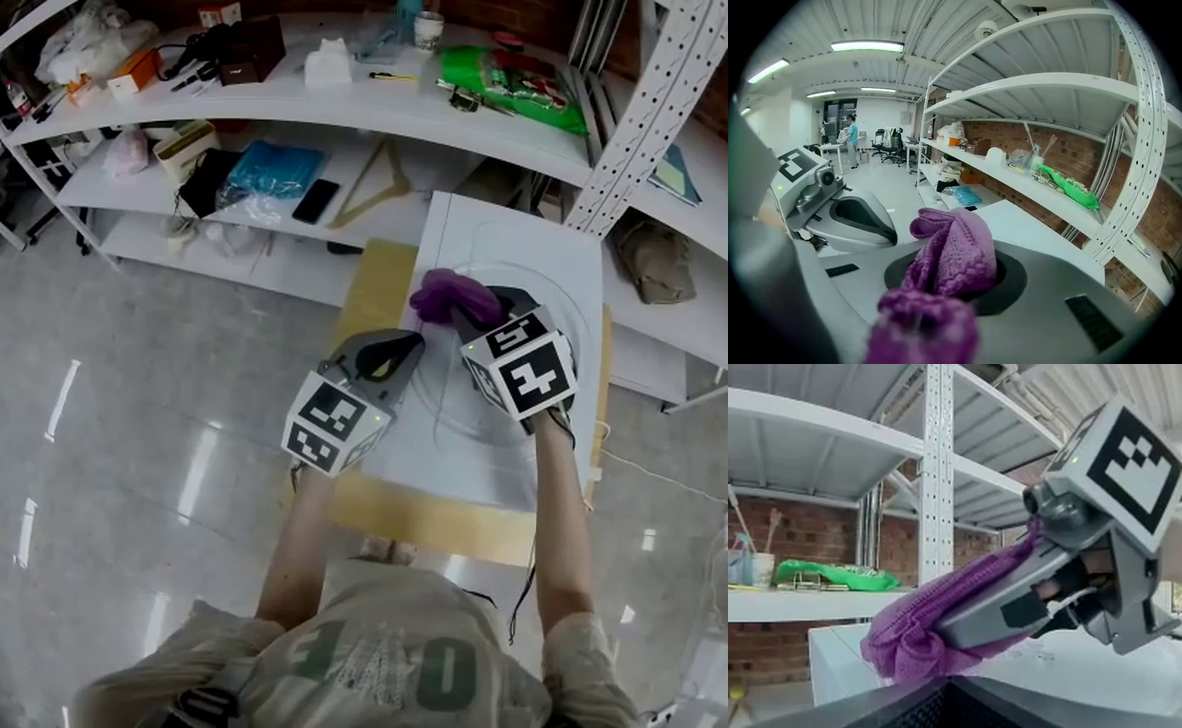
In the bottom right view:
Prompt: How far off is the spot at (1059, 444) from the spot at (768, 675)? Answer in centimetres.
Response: Straight line: 193.9 centimetres.

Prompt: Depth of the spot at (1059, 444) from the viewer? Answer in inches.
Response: Roughly 50.3 inches from the viewpoint.

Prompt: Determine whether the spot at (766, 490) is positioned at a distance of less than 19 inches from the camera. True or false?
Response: False

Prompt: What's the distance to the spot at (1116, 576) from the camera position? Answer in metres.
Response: Somewhere near 0.112 metres.

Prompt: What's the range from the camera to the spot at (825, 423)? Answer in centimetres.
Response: That's 45.2 centimetres.

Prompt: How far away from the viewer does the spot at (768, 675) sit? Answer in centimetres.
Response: Depth: 76.2 centimetres.

